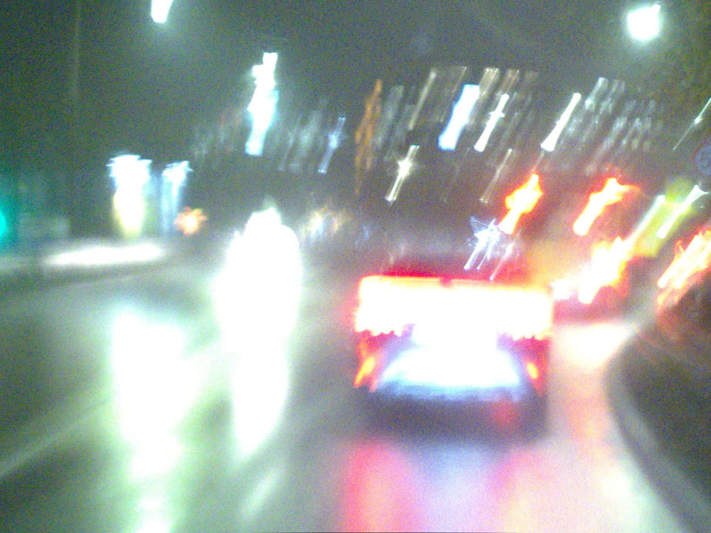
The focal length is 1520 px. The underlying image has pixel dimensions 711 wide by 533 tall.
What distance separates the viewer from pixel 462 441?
1231cm

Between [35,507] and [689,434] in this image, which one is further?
[689,434]

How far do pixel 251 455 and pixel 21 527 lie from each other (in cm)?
295

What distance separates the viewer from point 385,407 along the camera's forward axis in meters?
12.6

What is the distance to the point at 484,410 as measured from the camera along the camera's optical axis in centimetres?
1231

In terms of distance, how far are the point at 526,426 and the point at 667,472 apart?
225 cm

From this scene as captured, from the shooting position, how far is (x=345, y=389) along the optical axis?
1252cm

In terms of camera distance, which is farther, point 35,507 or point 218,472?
point 218,472

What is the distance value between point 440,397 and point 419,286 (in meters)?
0.93

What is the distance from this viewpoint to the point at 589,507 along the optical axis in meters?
9.19

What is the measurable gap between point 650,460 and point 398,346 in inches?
96.3

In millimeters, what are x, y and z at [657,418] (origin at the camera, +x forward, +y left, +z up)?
(13272, -2632, -1318)

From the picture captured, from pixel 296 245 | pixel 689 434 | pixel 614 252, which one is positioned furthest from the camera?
pixel 296 245

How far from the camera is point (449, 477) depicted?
12399 mm

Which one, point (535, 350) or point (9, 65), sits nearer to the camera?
point (535, 350)

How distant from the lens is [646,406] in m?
14.2

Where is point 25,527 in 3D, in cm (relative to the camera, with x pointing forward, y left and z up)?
(822, 178, -140)

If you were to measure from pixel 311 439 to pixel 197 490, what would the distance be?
9.90ft

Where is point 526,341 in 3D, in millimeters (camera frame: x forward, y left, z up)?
(12402, -1392, -606)

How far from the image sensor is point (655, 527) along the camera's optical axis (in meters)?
8.76

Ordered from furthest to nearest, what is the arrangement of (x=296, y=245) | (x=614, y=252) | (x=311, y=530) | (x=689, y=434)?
(x=296, y=245) → (x=614, y=252) → (x=689, y=434) → (x=311, y=530)

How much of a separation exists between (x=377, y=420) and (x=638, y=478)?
2592mm

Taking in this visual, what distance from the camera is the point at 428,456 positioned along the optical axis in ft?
40.6
